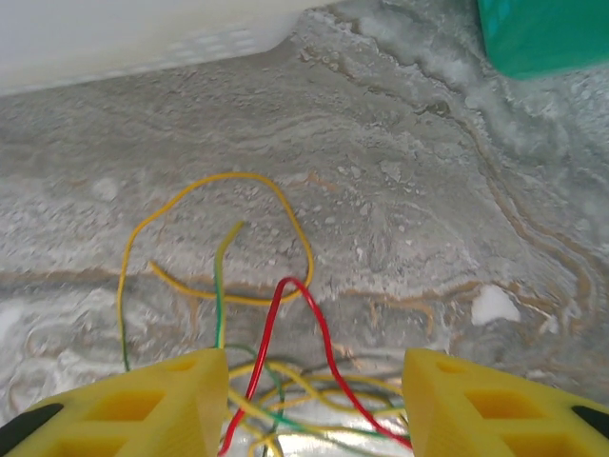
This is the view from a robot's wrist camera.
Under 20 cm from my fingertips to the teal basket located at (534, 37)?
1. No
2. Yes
2
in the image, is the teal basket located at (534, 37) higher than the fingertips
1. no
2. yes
2
